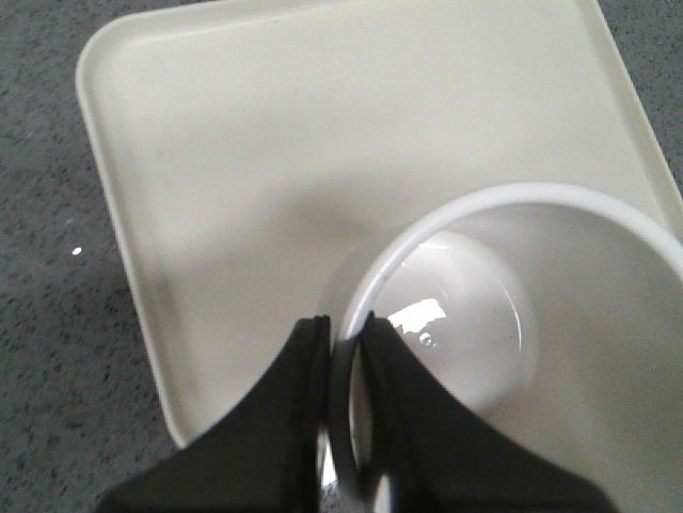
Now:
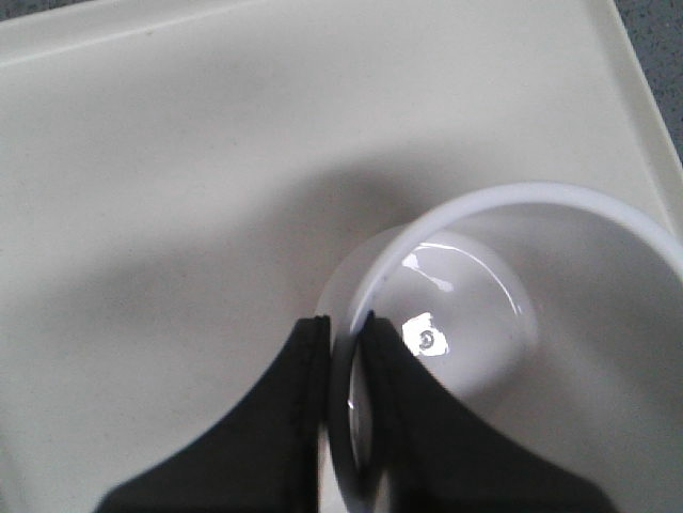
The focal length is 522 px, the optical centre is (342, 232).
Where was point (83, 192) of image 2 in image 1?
[225, 127]
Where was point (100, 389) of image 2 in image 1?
[233, 261]
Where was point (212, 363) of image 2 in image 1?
[309, 252]
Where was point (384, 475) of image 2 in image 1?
on the gripper
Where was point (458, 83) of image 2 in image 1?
[488, 71]
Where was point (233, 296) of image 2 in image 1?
[324, 207]
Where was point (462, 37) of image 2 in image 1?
[491, 39]
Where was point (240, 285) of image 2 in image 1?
[329, 200]
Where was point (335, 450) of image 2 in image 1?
on the gripper
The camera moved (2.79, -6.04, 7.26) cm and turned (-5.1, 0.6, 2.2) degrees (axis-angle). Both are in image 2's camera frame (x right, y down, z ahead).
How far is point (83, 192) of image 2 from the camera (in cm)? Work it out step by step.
In image 1: (225, 127)
Lens distortion: small
Without the rotation = (225, 127) rotated by (5.1, -0.6, -2.2) degrees = (212, 82)
Parallax in x = 212 − 83 = 129 px
Pixels from centre = 212 − 342 = -130 px
Depth = (focal length × move right − pixels from centre × move ahead) / parallax = (522 × 2.79 − (-130) × 7.26) / 129 = (1456.38 − (-943.8)) / 129 = 2400.18 / 129 = 18.6 cm
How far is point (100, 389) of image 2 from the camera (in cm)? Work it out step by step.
In image 1: (233, 261)
Lens distortion: small
Without the rotation = (233, 261) rotated by (5.1, -0.6, -2.2) degrees = (228, 219)
Parallax in y = 219 − 389 = -170 px
Pixels from centre = 219 − 232 = -13 px
Depth = (focal length × move down − pixels from centre × move ahead) / parallax = (522 × (-6.04) − (-13) × 7.26) / (-170) = (-3152.88 − (-94.38)) / (-170) = -3058.5 / (-170) = 18.0 cm
